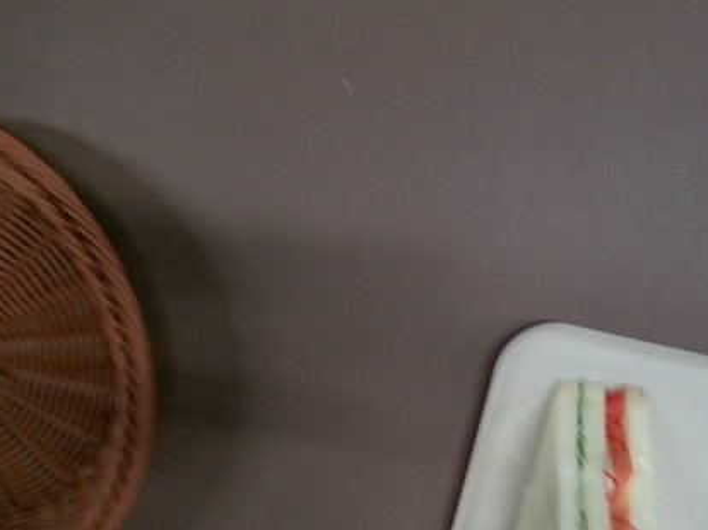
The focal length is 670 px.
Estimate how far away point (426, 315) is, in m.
0.38
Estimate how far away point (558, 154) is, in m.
0.35
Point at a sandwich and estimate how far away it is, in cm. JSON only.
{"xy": [590, 529], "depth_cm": 38.4}
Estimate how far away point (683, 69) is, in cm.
34.0
